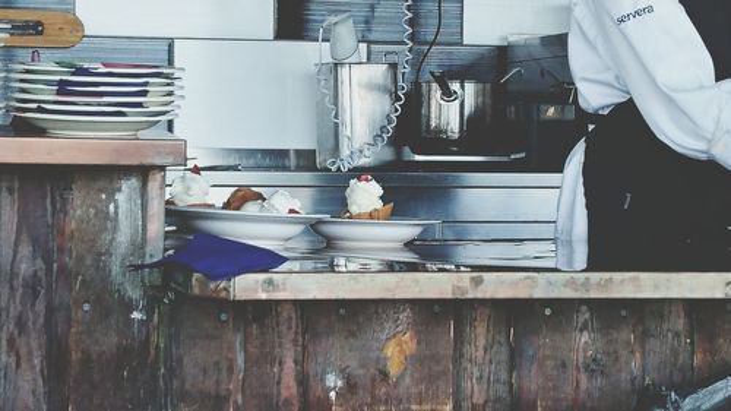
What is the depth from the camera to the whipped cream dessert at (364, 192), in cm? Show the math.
Opposite edges: (364, 174), (364, 212)
True span across the line of sight ~ 7.7 cm
Apparent span = 212 - 174 = 38 px
Focal length ~ 1380 px
Depth = focal length * true span / apparent span = 1380 * 7.7 / 38 = 279.6 cm
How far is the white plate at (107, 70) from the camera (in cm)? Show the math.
Opposite edges: (11, 68), (181, 70)
True span across the line of sight ~ 28.9 cm
Apparent span = sqrt((181 - 11)**2 + (70 - 68)**2) = 170 px
Depth = focal length * true span / apparent span = 1380 * 28.9 / 170 = 234.6 cm
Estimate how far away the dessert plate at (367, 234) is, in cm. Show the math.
Opposite edges: (315, 222), (436, 224)
True span across the line of sight ~ 24.2 cm
Apparent span = sqrt((436 - 315)**2 + (224 - 222)**2) = 121 px
Depth = focal length * true span / apparent span = 1380 * 24.2 / 121 = 276.0 cm
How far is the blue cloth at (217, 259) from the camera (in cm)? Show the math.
Opposite edges: (128, 267), (286, 258)
True span across the line of sight ~ 25.5 cm
Apparent span = sqrt((286 - 128)**2 + (267 - 258)**2) = 158 px
Depth = focal length * true span / apparent span = 1380 * 25.5 / 158 = 222.7 cm
